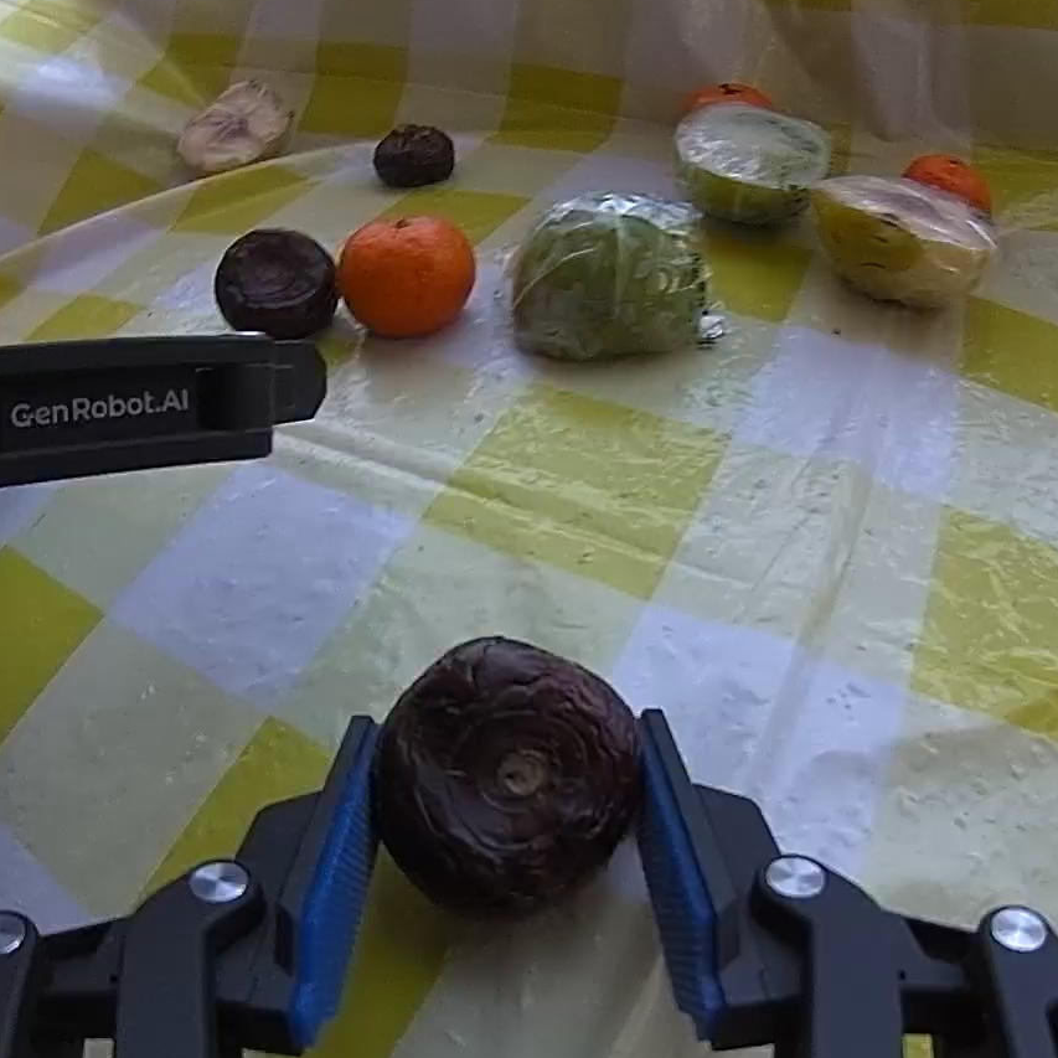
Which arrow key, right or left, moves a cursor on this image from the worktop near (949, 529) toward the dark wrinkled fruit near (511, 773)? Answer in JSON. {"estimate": "left"}
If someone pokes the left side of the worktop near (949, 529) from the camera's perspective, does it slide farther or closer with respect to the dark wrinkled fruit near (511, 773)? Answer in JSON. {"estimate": "farther"}
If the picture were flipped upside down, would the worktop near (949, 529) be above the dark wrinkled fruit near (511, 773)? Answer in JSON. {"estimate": "no"}
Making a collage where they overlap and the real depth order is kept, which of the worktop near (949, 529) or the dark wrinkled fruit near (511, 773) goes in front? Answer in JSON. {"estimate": "the dark wrinkled fruit"}
